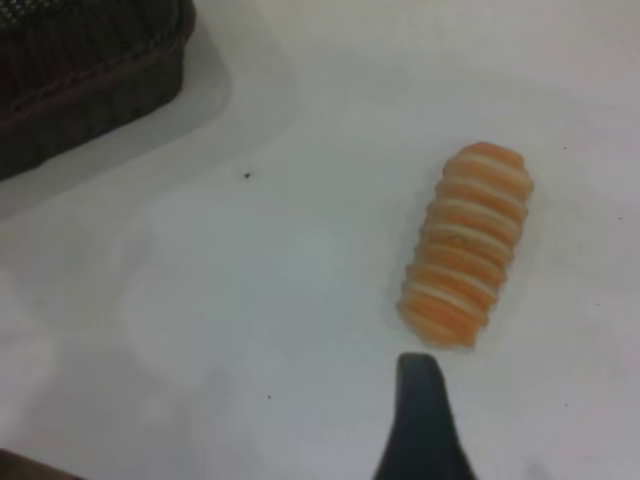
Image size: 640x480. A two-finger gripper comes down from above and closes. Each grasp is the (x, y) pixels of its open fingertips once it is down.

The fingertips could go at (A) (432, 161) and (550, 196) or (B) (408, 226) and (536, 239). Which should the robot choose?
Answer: B

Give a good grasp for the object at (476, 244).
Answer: [[405, 228], [528, 267]]

